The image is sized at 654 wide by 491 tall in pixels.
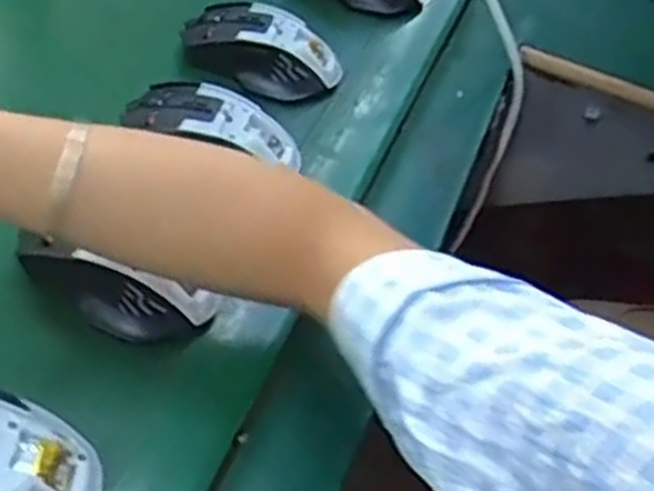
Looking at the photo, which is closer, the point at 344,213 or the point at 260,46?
the point at 344,213

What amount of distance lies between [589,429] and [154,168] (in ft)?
0.631

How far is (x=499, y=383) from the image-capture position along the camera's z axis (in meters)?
0.311

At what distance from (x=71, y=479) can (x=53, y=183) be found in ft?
0.445

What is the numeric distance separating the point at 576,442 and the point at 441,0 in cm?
54.7

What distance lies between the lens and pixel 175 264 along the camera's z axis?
0.395 meters

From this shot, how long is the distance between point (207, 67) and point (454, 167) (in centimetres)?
18.7

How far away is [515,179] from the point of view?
83.1 cm

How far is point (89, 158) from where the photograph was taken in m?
0.366

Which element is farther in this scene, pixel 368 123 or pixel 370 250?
pixel 368 123

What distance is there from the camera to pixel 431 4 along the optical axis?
2.448ft

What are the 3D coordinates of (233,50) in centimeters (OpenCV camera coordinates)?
(-6.6, -13.8, 60.3)

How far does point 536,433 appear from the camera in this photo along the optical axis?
29.7 centimetres

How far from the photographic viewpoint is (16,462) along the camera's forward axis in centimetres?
37.5

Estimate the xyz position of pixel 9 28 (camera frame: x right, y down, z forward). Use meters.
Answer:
(-0.369, -0.253, 0.948)

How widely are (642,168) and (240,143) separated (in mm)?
384

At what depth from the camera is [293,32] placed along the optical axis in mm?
618

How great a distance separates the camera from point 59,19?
924 mm

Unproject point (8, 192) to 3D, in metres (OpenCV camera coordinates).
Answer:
(-0.138, -0.023, 0.359)

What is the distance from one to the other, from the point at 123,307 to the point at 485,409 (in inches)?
8.42

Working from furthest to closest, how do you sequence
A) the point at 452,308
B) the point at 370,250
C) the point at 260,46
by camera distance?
the point at 260,46
the point at 370,250
the point at 452,308

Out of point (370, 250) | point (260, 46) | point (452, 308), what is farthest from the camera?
point (260, 46)
